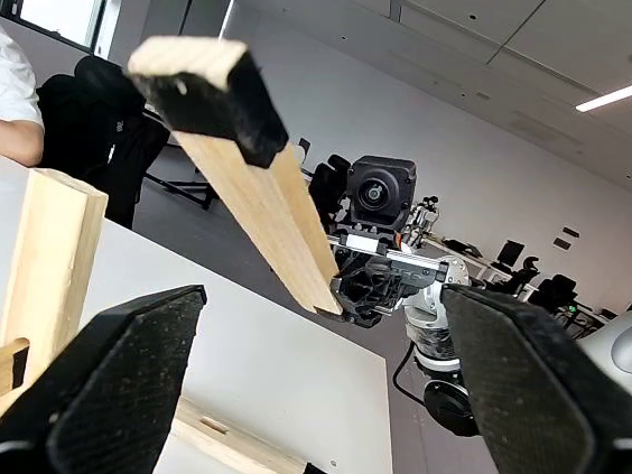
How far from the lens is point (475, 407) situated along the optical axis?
3.07 inches

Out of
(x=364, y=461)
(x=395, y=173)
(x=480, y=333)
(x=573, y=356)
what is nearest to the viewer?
(x=573, y=356)

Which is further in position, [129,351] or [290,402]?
[290,402]

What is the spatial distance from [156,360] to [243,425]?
0.353 metres

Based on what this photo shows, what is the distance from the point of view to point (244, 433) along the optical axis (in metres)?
0.333

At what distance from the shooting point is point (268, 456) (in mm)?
316

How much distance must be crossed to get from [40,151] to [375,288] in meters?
0.909

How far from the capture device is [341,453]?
39.3 centimetres

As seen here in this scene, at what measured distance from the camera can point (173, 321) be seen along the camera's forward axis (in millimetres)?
82

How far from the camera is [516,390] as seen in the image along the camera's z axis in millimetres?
61

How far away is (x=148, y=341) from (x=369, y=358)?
62.8cm

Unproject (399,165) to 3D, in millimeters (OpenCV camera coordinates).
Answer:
(51, -43, 214)

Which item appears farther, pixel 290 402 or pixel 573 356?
pixel 290 402

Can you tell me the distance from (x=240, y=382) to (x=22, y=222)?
12.71 inches

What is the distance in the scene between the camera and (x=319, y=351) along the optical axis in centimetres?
58.3

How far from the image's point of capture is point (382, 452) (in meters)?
0.426

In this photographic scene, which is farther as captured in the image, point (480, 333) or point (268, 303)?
point (268, 303)

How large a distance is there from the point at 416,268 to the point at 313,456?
0.913ft

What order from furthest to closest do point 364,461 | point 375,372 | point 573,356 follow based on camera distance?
point 375,372 > point 364,461 > point 573,356

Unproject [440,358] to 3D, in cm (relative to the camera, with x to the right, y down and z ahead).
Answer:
(13.6, 13.2, 36.0)

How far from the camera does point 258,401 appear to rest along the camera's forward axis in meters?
0.411

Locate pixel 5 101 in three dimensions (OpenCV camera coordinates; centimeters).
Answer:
(-70.4, -30.5, 79.0)

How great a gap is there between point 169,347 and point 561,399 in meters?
0.078
